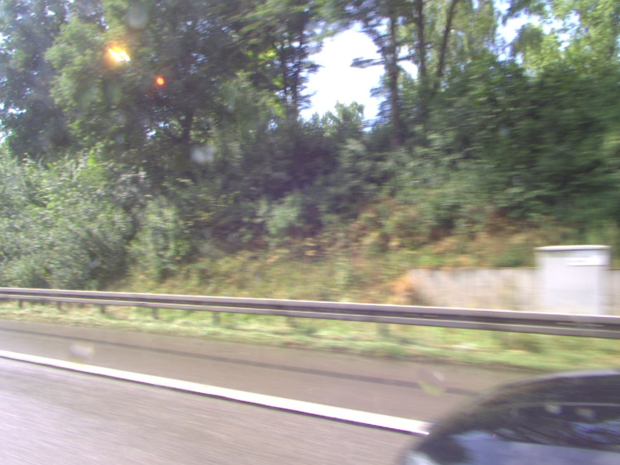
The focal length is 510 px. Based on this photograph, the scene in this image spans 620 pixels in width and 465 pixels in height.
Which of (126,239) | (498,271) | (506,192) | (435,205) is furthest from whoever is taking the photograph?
(126,239)

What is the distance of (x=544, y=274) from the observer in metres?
8.88

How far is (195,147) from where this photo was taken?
832 inches

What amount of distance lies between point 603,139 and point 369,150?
7.12 m

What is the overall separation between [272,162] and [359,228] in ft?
14.5

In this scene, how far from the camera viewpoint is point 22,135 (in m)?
27.7

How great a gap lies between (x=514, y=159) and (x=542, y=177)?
79.1 inches

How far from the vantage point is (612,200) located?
10.7 m

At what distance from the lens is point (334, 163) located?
17425mm

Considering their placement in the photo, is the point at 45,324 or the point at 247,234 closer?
the point at 45,324

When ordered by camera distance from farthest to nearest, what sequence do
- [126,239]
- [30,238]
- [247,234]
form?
[30,238] → [126,239] → [247,234]

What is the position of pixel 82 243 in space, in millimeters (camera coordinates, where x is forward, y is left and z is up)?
(18116, 8022, -403)

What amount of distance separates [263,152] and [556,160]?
1107 centimetres

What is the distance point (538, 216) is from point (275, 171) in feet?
30.3

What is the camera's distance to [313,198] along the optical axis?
16.2 meters

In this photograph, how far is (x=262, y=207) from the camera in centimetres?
1636

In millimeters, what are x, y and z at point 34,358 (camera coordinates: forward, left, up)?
(7922, 4283, -1890)

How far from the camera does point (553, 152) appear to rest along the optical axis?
40.4 feet

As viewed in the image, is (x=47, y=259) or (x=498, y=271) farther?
(x=47, y=259)

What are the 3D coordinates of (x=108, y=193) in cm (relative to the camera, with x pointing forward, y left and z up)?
(2073, 808, 148)

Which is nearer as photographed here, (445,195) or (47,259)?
(445,195)

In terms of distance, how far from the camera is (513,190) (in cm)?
1233

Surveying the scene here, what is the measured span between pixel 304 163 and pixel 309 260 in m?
4.46
